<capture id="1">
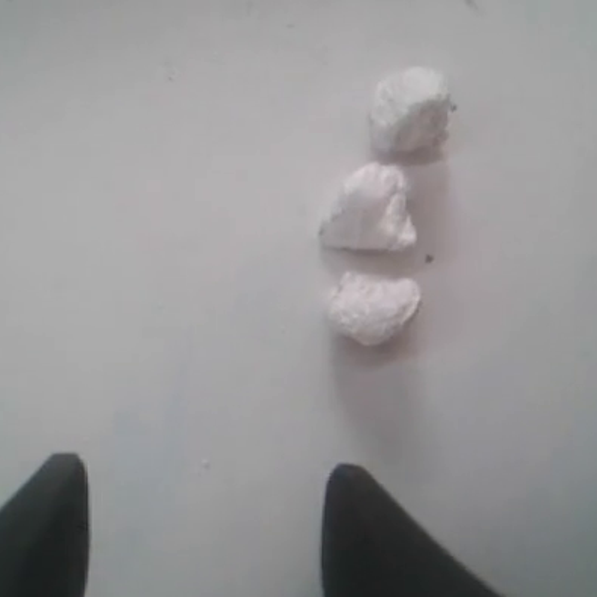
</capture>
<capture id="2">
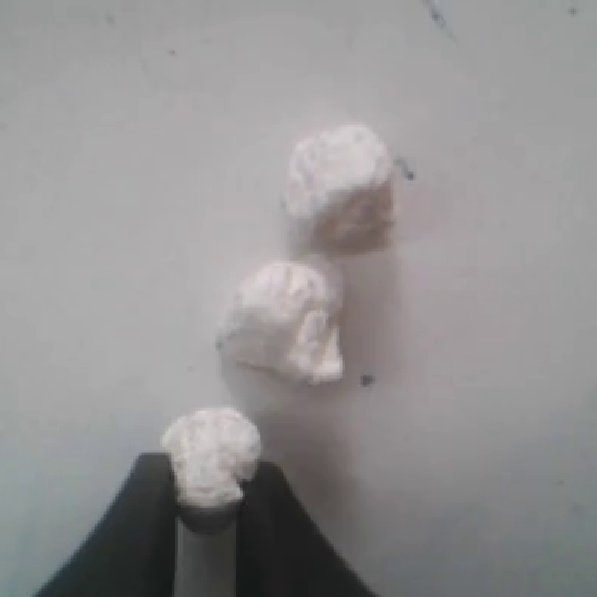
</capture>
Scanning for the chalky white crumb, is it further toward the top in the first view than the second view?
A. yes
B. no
A.
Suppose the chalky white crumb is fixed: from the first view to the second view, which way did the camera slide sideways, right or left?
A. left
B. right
B.
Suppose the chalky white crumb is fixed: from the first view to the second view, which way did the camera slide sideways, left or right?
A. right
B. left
A.
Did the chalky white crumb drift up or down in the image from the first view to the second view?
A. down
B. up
A.
